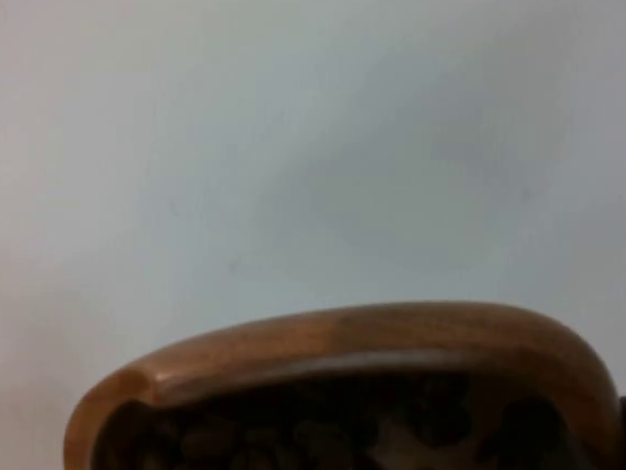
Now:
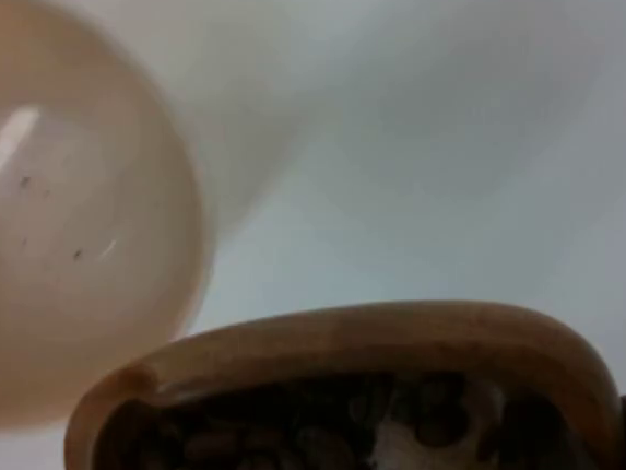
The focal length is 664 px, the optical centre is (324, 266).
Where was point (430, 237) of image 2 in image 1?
out of view
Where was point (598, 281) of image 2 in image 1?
out of view
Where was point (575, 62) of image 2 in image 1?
hidden
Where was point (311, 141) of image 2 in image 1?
hidden
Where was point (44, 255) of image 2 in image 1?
out of view
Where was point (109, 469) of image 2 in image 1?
moved
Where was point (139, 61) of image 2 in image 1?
out of view
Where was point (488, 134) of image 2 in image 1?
hidden
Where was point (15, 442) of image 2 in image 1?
out of view
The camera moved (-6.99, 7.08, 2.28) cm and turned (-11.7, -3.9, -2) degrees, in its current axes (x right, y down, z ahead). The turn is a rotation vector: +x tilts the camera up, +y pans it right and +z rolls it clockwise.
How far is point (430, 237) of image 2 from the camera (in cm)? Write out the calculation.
Match in image 1: out of view, so can't triangulate
Estimated depth ≈ 31.0 cm
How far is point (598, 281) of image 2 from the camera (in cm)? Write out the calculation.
Match in image 1: out of view, so can't triangulate
Estimated depth ≈ 30.7 cm
